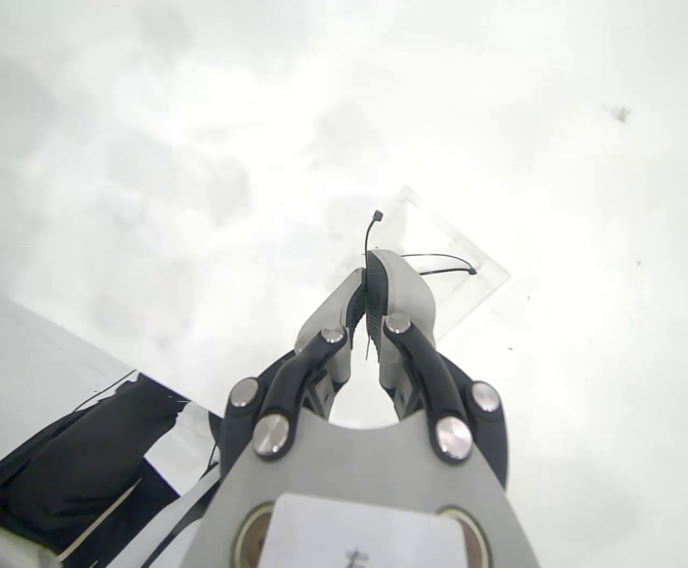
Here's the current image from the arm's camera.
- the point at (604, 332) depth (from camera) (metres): 0.192
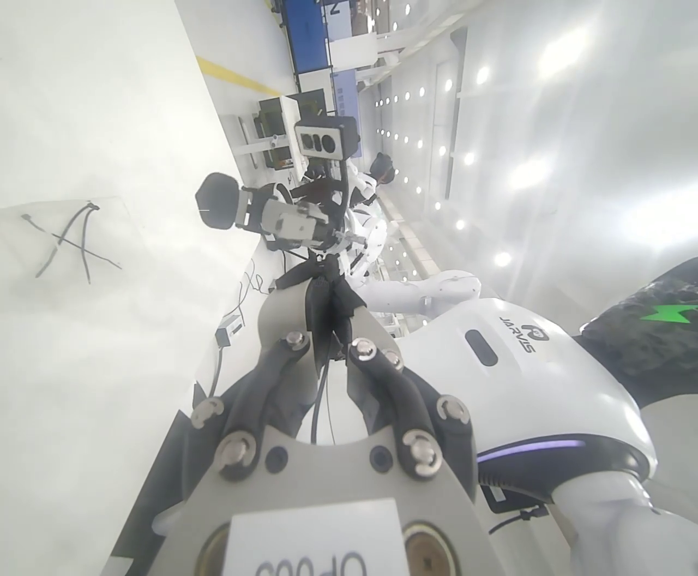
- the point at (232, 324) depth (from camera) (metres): 1.702
